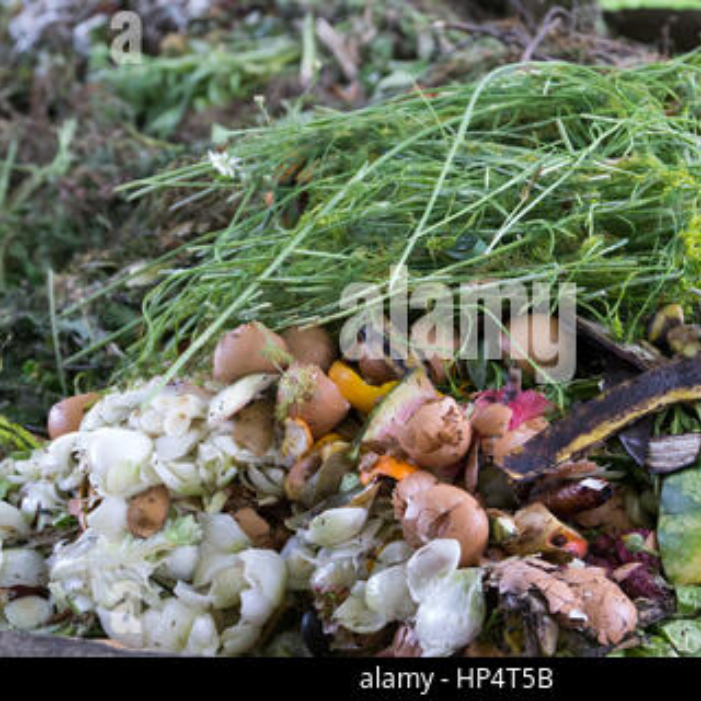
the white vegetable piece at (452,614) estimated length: 6.4 cm
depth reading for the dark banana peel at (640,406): 97.6 cm
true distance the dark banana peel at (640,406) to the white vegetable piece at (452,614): 20.6 cm
